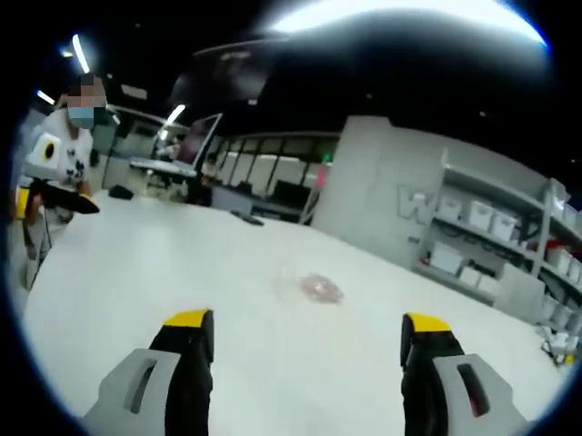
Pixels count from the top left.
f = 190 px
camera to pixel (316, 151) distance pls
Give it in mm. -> 3976mm
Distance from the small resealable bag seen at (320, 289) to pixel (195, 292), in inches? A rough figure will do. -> 8in
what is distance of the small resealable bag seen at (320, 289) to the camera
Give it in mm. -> 326mm
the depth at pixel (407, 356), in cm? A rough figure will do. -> 7cm
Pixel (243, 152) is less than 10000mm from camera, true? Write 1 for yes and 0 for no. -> 1
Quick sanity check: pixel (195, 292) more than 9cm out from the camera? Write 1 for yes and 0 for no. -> 1
